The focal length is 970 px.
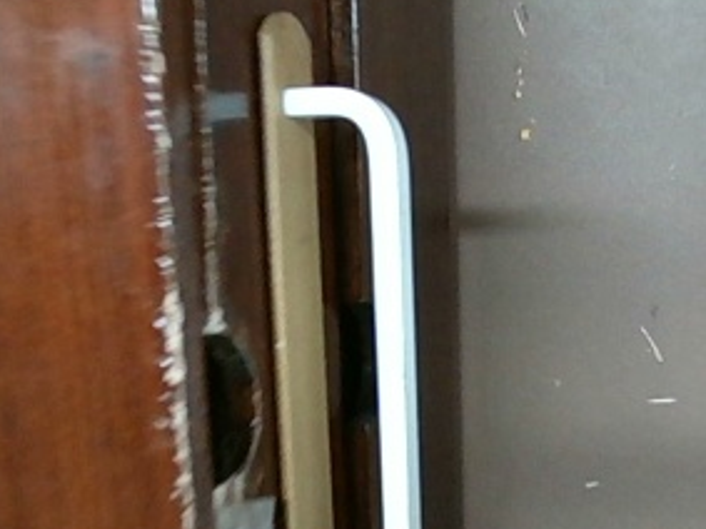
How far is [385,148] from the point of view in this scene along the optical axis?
25.4 centimetres

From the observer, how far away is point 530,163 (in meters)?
0.399

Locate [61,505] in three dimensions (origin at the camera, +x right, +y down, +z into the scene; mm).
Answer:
(-71, 59, 238)

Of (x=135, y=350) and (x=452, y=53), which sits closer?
(x=135, y=350)

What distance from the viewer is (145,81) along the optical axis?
0.221 metres

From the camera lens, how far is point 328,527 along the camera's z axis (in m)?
0.273

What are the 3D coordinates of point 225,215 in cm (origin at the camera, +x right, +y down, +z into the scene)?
(-3.0, -1.1, 24.0)

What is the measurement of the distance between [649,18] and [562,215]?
0.084m

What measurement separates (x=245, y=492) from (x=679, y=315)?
0.213m

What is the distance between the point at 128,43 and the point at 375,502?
0.486 ft

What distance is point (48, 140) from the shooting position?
0.231 metres

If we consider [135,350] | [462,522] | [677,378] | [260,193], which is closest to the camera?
[135,350]

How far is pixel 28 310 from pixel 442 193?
19.4cm

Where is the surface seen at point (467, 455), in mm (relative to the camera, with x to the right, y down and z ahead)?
(51, 84, 418)

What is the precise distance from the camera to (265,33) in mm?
254

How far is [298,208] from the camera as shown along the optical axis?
0.865ft

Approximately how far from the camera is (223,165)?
23.9 centimetres

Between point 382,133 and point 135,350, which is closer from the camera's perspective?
point 135,350

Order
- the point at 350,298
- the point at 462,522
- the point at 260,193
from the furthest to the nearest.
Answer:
the point at 462,522
the point at 350,298
the point at 260,193

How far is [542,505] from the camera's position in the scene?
408 mm

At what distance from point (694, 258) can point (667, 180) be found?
0.033 meters

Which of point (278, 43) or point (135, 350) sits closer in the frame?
point (135, 350)

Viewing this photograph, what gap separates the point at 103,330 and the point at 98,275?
0.042 ft
